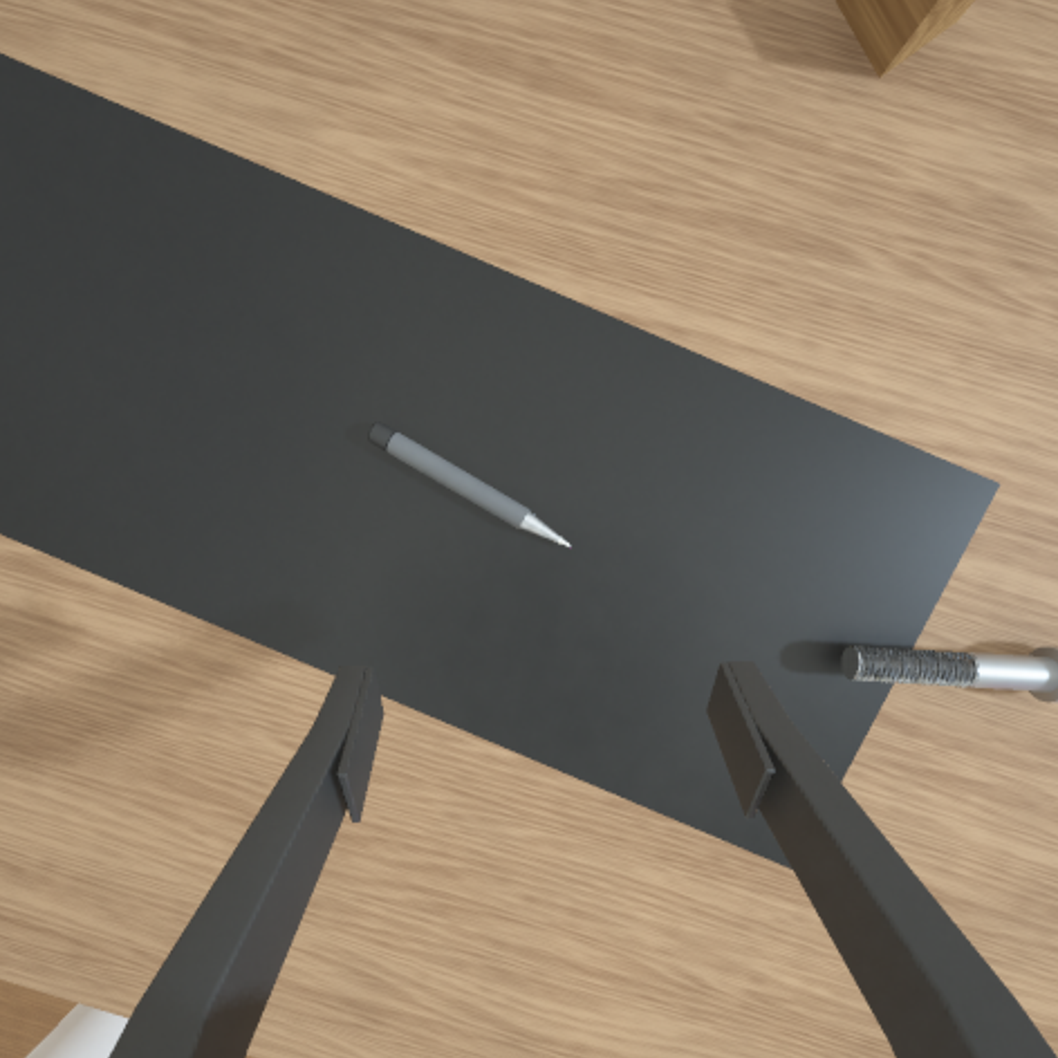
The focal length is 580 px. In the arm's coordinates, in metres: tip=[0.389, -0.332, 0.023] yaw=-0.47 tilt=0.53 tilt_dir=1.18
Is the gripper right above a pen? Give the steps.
Pen: at (460, 480)
Where the gripper would land: (542, 625)
Offset right in the image ≈ -0.038 m
Offset up in the image ≈ 0.067 m
Image right, in the arm's axes = (cos(yaw), sin(yaw)) = (cos(-0.47), sin(-0.47)) = (0.892, -0.453)
Image up, in the arm's axes = (-sin(yaw), cos(yaw)) = (0.453, 0.892)
Move = offset right * image right + offset up * image up = -0.038 * (0.892, -0.453) + 0.067 * (0.453, 0.892) = (-0.004, 0.077) m
Goal = tip + move = (0.389, -0.332) + (-0.004, 0.077) = (0.385, -0.255) m
Distance to move = sqrt((-0.004)^2 + 0.077^2) = 0.077 m
Lined up (within 0.02 m)? 0.077 >= 0.02, so no
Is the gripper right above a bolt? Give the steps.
Bolt: at (1034, 673)
Where the gripper would land: (542, 625)
Offset right in the image ≈ 0.213 m
Offset up in the image ≈ -0.017 m
Image right, in the arm's axes = (cos(yaw), sin(yaw)) = (cos(-0.47), sin(-0.47)) = (0.892, -0.453)
Image up, in the arm's axes = (-sin(yaw), cos(yaw)) = (0.453, 0.892)
Move = offset right * image right + offset up * image up = 0.213 * (0.892, -0.453) + (-0.017) * (0.453, 0.892) = (0.182, -0.112) m
Goal = tip + move = (0.389, -0.332) + (0.182, -0.112) = (0.571, -0.444) m
Distance to move = sqrt(0.182^2 + (-0.112)^2) = 0.214 m
Lined up (within 0.02 m)? 0.214 >= 0.02, so no
